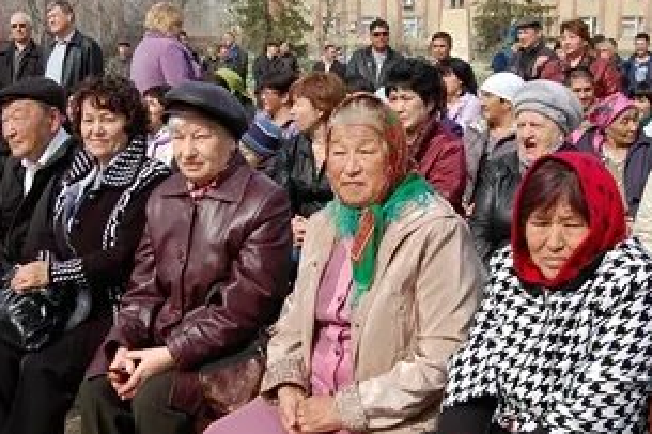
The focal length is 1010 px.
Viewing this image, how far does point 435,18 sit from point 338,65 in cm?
4945

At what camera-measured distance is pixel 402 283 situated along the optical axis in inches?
117

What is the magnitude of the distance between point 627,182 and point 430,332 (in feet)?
10.4

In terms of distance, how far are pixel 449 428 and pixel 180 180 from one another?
1517 mm

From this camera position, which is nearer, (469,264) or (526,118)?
(469,264)

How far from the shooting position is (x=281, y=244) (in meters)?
3.54

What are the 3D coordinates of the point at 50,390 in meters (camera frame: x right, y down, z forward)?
(-1.04, 0.65, 3.74)

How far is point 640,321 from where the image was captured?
2473 millimetres

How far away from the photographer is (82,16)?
37.6 metres

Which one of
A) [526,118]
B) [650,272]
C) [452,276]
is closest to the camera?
[650,272]

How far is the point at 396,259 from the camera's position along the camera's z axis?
299cm

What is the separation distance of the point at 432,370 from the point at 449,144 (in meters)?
2.33

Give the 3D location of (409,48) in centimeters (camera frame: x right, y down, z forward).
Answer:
(420, -851, 5162)

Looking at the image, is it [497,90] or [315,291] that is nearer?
[315,291]

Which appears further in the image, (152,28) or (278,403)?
(152,28)

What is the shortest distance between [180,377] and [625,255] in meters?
1.58

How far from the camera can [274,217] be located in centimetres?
353

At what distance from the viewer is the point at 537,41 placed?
1140 cm

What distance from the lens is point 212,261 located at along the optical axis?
3.53 metres

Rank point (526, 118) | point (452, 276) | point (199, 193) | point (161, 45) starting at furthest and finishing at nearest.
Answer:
point (161, 45)
point (526, 118)
point (199, 193)
point (452, 276)

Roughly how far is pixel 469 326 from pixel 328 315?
0.47 metres

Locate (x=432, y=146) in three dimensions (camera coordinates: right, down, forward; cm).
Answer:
(53, -35, 509)

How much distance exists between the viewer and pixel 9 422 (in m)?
3.75
